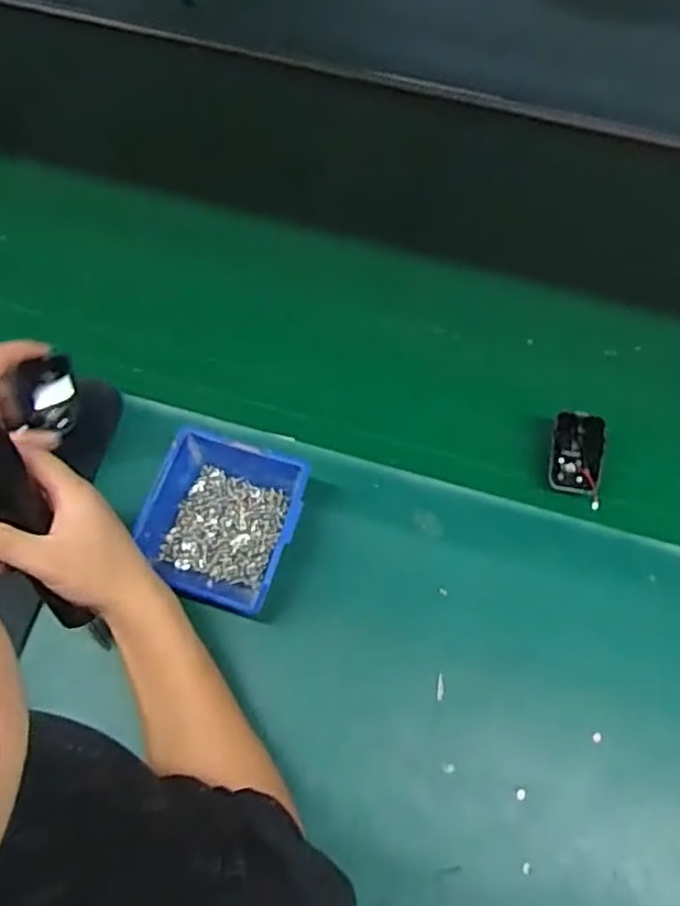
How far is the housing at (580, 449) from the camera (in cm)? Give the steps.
Opposite edges: (576, 412), (576, 494)
True size ≈ 7.3 cm
Size in pixels = 494 − 412 = 82 px
Focal length ≈ 690 px
Depth = focal length × true size ÷ size in pixels = 690 × 7.3 ÷ 82 = 61.4 cm
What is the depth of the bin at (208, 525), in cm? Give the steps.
Opposite edges: (243, 443), (192, 598)
True size ≈ 13.3 cm
Size in pixels = √((243 − 192)² + (598 − 443)²) = 163 px
Depth = focal length × true size ÷ size in pixels = 690 × 13.3 ÷ 163 = 56.3 cm
